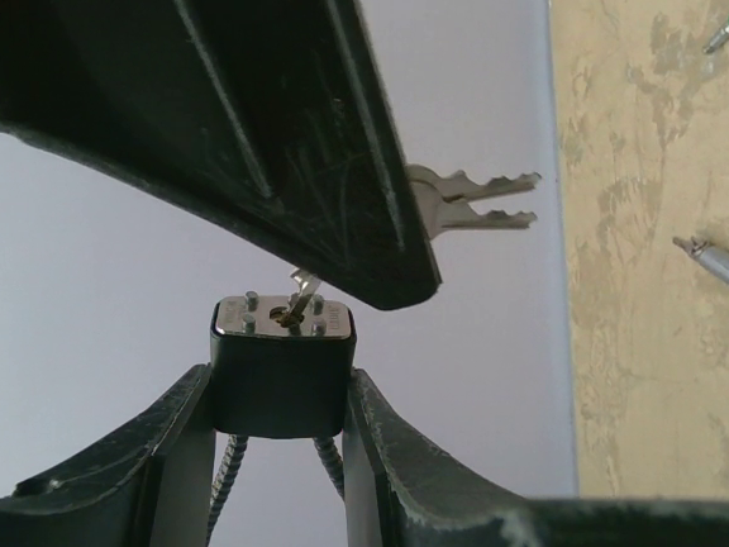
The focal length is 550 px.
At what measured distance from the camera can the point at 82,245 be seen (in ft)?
2.16

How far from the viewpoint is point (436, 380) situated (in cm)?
77.4

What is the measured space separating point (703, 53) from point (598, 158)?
0.557 ft

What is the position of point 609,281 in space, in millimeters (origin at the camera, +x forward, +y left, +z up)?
(683, -292, -11)

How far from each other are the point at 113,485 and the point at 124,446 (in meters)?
0.02

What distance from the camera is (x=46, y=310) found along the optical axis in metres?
0.65

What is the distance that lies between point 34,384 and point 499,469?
64.8cm

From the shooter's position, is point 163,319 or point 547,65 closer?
point 163,319

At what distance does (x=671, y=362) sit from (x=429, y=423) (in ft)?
1.03

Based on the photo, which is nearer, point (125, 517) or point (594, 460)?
point (125, 517)

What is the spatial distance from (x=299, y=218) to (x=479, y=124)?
72.3 centimetres

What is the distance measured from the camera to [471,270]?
2.559 ft

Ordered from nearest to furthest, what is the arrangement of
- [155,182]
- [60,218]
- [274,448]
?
[155,182] → [60,218] → [274,448]

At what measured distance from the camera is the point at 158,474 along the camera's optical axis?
0.08 m

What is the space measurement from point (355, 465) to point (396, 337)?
0.66m

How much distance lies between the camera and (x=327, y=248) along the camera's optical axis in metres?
0.10

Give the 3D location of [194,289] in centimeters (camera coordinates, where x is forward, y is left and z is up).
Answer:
(69.2, 22.3, -2.1)

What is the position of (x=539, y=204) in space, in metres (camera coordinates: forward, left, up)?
(0.793, -0.243, 0.096)

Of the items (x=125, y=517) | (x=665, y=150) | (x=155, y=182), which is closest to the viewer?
(x=125, y=517)

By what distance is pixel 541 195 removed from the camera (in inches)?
31.19

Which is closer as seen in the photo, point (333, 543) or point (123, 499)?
point (123, 499)

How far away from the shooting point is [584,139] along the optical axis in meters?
0.71

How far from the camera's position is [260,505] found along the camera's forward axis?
0.72m
